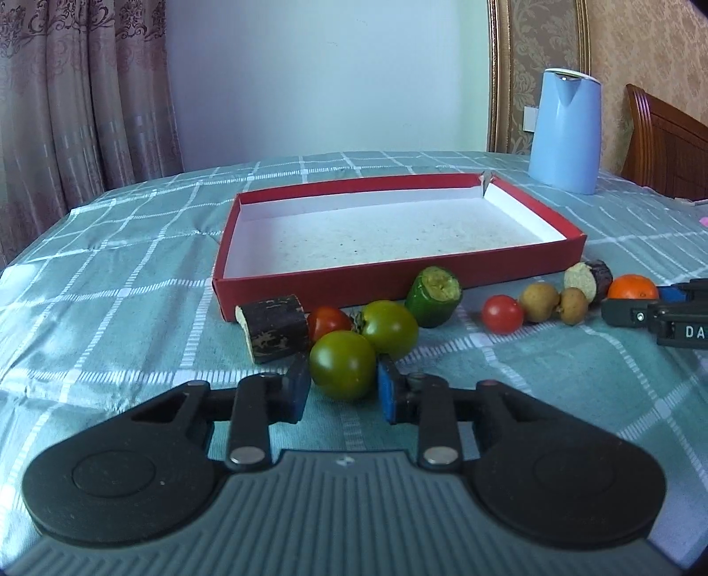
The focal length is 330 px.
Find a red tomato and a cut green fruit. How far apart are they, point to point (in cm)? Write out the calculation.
Red tomato: at (502, 314), depth ~ 18.8 cm
Cut green fruit: at (433, 298), depth ~ 19.2 cm
Gap across the image ~ 4.6 cm
Depth gap = 19.2 - 18.8 = 0.4 cm
Straight-line distance = sqrt(gap across the image**2 + depth gap**2) = sqrt(4.6**2 + 0.4**2) = 4.6 cm
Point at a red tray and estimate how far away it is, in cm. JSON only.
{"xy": [335, 243], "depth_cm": 30.3}
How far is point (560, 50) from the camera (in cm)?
74.6
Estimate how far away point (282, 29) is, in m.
0.931
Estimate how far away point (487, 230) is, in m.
0.327
